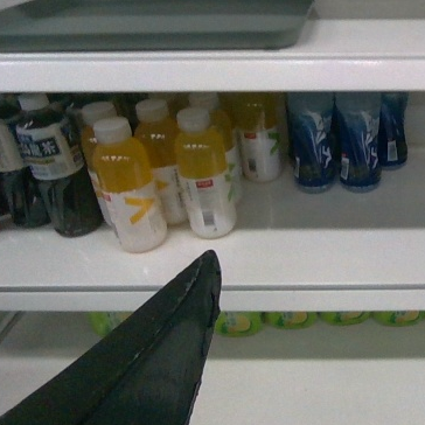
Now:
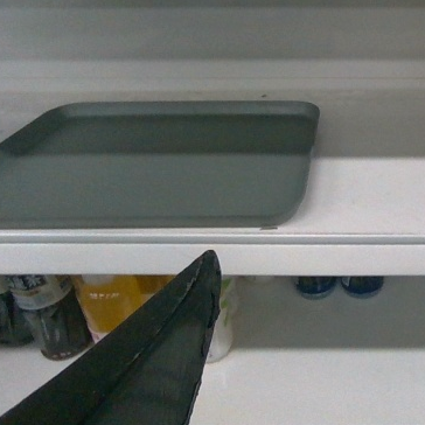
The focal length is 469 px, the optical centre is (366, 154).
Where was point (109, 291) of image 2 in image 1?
[120, 153]
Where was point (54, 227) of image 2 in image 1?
[73, 47]
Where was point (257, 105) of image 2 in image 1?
out of view
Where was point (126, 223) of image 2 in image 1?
[140, 43]
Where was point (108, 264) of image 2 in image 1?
[123, 79]
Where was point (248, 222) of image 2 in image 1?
[252, 42]
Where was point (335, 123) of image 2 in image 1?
[334, 4]
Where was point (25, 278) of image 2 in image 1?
[41, 143]
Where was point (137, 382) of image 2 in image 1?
on the gripper
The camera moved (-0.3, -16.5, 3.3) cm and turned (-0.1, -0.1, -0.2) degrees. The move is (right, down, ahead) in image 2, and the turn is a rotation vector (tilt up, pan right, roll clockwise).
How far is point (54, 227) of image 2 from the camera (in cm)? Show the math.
Match in image 1: (73, 47)
Lens distortion: small
Without the rotation = (73, 47) rotated by (0.1, 0.1, 0.2) degrees = (74, 45)
Shift in y = 45 - 227 = -182 px
Pixels from centre = 45 - 154 = -109 px
Depth = (focal length * move down - pixels from centre * move ahead) / shift = (469 * (-16.5) - (-109) * 3.3) / (-182) = (-7738.5 - (-359.7)) / (-182) = -7378.8 / (-182) = 40.5 cm
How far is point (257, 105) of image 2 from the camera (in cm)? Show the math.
Match in image 1: out of view, so can't triangulate
Depth by eye ~ 61.4 cm
